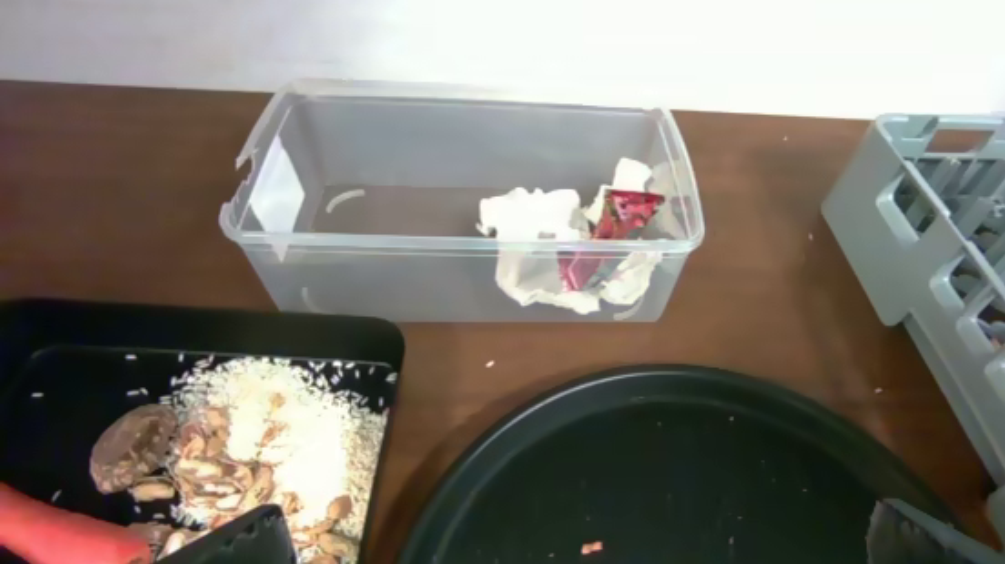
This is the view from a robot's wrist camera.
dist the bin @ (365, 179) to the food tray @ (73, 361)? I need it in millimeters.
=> Around 250 mm
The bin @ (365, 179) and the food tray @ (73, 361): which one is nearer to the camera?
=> The food tray
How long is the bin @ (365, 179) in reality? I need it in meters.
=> Around 0.312 m
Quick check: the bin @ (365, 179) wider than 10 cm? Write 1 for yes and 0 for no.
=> 1
